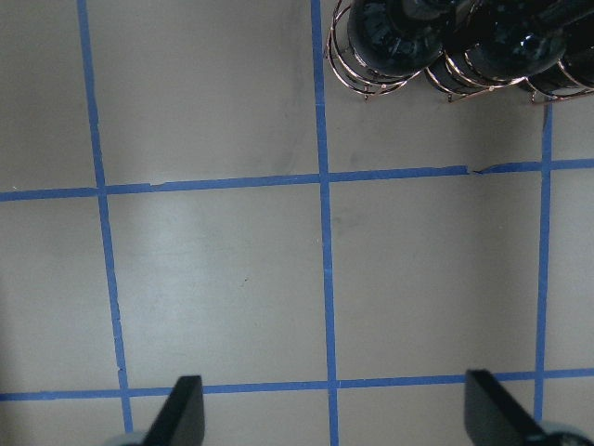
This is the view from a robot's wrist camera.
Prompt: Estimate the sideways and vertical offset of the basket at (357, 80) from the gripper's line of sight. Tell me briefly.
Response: Approximately 2 inches right and 7 inches up.

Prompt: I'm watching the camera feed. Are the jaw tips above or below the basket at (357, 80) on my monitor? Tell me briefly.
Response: The jaw tips appear below the basket at (357, 80) in the image.

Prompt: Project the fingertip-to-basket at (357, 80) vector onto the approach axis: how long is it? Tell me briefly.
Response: Roughly 12 inches ahead of the tips.

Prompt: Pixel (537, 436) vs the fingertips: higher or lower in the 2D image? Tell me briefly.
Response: Pixel (537, 436) is lower in the 2D image.

